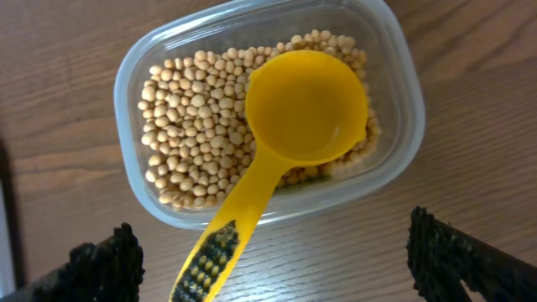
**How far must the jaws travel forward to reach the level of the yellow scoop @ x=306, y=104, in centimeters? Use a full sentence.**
The along-axis distance from the fingertips to the yellow scoop @ x=306, y=104 works out to 8.2 cm.

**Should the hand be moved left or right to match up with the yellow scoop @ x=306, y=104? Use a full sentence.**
In the photo, the yellow scoop @ x=306, y=104 is found to the right of the gripper.

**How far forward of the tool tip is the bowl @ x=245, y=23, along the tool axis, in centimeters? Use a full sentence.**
Ignoring sideways offset, the bowl @ x=245, y=23 is ahead of the fingertips along the gripper's pointing direction by 9.9 cm.

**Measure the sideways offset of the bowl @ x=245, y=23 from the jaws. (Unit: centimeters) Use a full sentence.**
The arm's lateral step to align the jaws with the bowl @ x=245, y=23 is 1.2 cm left.

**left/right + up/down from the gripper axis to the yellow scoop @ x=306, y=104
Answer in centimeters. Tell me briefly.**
The gripper should go 2.3 cm right and 3.0 cm up.

